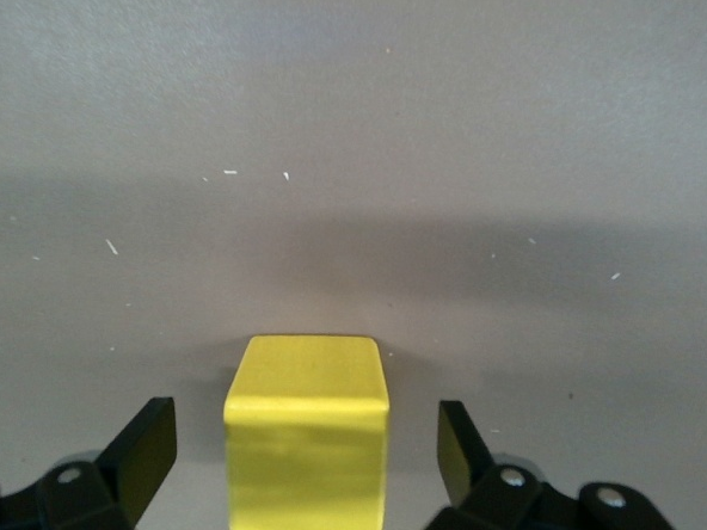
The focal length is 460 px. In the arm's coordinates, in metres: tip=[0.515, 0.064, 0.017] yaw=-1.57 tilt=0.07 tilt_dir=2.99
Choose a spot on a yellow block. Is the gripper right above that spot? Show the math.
Yellow block: at (308, 401)
Where the gripper would land: (311, 413)
Gap right in the image ≈ 0.001 m
Gap up in the image ≈ 0.017 m
Image right, in the arm's axes = (cos(yaw), sin(yaw)) = (cos(-1.57), sin(-1.57)) = (0.001, -1.000)
Image up, in the arm's axes = (-sin(yaw), cos(yaw)) = (1.000, 0.001)
Move = gap right × image right + gap up × image up = 0.001 × (0.001, -1.000) + 0.017 × (1.000, 0.001) = (0.017, -0.001) m
Goal = tip + move = (0.515, 0.064) + (0.017, -0.001) = (0.532, 0.063) m
Length of the move = √(0.017² + (-0.001)²) = 0.017 m
Lined up (within 0.02 m)? 0.017 < 0.02, so yes
